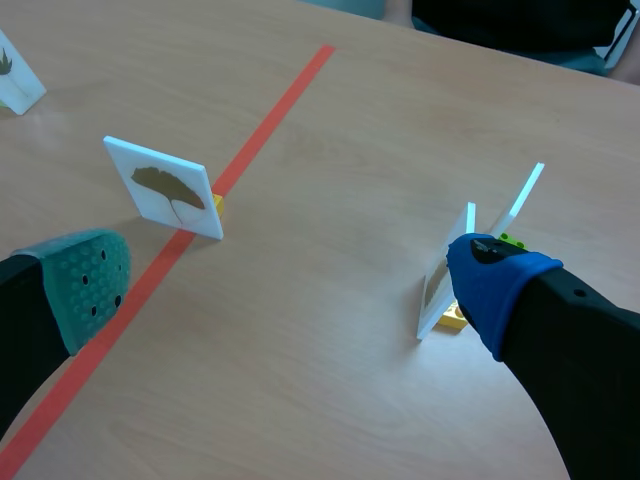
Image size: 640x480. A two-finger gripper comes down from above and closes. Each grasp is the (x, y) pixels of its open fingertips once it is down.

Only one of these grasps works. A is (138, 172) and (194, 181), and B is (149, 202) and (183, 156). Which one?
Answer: B

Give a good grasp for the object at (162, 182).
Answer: [[122, 194], [180, 154]]

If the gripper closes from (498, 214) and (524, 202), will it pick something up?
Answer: No

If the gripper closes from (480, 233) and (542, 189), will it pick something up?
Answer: Yes

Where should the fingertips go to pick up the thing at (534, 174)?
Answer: [[495, 199], [528, 217]]

